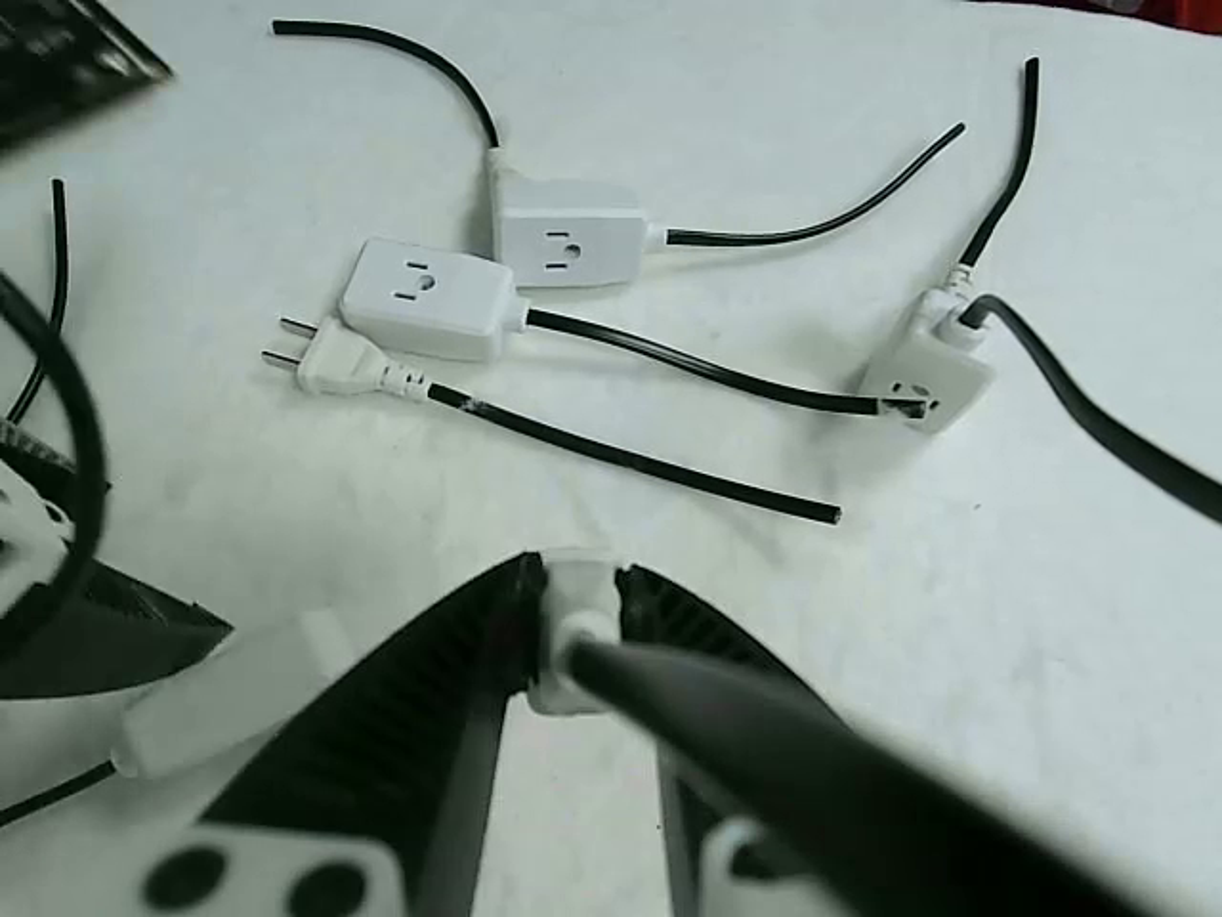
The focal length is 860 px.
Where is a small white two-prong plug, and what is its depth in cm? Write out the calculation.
Pixel: (340, 362)
Endpoints: (331, 395), (366, 338)
Size in pixels = √((366 - 331)² + (395 - 338)²) = 67 px
Actual size ≈ 2.0 cm
Distance = focal length · actual size / size in pixels = 860 · 2.0 / 67 = 25.7 cm
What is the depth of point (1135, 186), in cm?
33.2
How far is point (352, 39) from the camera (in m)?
0.35
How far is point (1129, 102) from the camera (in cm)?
35.3
